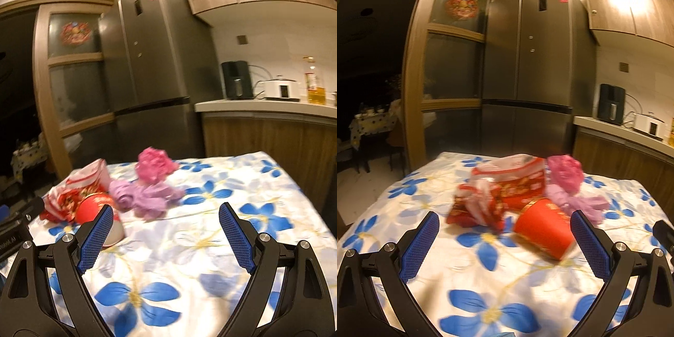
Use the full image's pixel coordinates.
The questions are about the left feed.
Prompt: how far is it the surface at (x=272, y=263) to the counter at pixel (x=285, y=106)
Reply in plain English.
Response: My estimate is 0.808 meters.

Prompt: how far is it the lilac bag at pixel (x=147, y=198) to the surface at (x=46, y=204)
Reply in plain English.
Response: My estimate is 0.198 meters.

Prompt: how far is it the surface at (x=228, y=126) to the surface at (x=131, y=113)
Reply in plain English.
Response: My estimate is 0.682 meters.

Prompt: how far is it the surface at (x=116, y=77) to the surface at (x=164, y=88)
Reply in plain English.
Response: My estimate is 0.490 meters.

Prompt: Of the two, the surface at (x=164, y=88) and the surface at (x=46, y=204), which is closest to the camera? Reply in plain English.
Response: The surface at (x=46, y=204).

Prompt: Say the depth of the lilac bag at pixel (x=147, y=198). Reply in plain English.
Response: The camera is 0.259 meters from the lilac bag at pixel (x=147, y=198).

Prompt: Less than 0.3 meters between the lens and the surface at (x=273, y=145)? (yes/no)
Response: no

